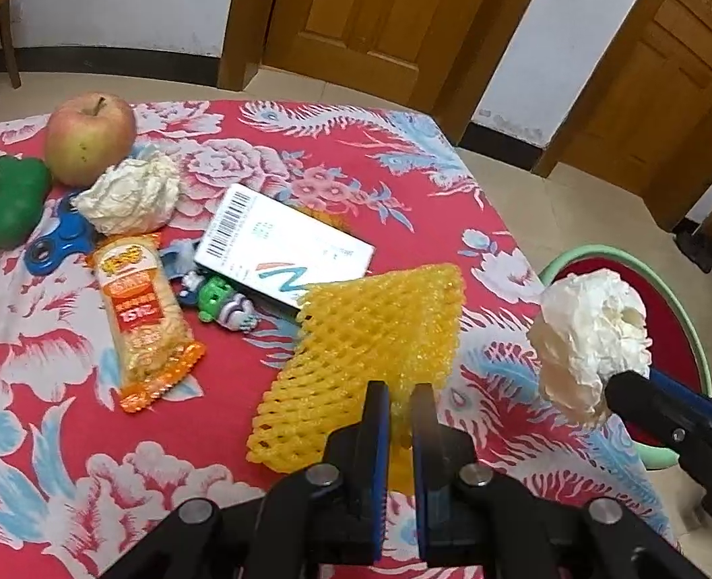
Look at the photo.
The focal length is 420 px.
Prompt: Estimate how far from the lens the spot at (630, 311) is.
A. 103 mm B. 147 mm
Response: B

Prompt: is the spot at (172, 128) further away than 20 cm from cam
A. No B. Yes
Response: B

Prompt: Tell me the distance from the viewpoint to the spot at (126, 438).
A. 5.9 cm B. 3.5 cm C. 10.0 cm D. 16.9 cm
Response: D

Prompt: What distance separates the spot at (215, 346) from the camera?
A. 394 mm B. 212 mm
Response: B

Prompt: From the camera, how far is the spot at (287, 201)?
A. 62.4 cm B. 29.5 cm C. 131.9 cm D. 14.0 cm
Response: B

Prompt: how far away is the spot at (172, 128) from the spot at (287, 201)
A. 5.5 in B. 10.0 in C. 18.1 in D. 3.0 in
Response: A

